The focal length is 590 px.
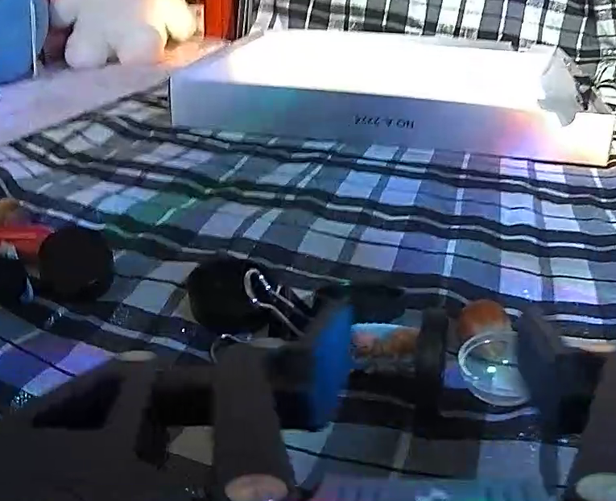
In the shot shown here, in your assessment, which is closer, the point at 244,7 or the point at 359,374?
the point at 359,374

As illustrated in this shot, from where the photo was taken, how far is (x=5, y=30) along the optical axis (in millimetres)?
512

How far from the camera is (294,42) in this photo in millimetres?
573

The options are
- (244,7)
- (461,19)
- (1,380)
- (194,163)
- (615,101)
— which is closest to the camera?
(1,380)

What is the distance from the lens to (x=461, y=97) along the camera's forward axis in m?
0.487

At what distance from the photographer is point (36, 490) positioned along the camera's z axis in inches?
2.33

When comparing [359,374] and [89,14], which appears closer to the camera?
[359,374]

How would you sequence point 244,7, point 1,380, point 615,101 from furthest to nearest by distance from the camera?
point 244,7 > point 615,101 > point 1,380

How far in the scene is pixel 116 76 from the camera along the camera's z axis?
56.3 cm

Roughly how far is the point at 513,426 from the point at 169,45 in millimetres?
625

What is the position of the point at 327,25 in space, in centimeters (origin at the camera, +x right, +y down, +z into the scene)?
(1.5, -23.3, 59.8)

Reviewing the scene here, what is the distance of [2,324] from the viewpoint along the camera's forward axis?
0.708ft

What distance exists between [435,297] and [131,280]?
0.409ft

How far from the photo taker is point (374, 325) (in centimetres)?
20.0

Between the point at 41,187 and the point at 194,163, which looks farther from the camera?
the point at 194,163

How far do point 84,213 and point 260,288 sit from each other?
0.137m

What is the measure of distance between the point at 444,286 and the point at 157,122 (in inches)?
10.47

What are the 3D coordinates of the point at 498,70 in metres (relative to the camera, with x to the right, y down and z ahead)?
(0.180, -0.172, 0.538)

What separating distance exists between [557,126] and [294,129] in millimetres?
171

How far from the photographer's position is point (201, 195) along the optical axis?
12.53 inches

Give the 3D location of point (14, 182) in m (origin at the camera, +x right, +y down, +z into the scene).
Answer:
(-0.175, -0.034, 0.324)

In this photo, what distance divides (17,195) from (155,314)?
148 millimetres

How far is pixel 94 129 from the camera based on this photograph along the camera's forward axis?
1.319 ft
